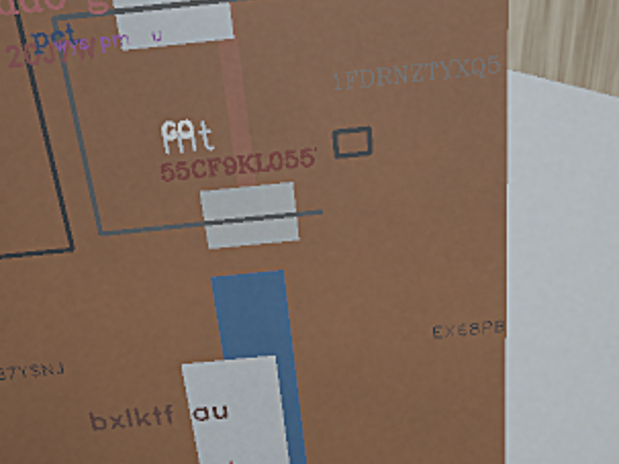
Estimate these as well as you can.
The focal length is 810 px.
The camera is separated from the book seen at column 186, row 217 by 7.8in.
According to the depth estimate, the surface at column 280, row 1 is 7.0in from the camera.
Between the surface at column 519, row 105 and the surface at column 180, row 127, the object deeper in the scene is the surface at column 519, row 105.
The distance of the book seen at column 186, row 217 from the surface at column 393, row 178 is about 2.0in.
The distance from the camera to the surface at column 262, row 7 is 7.1in.
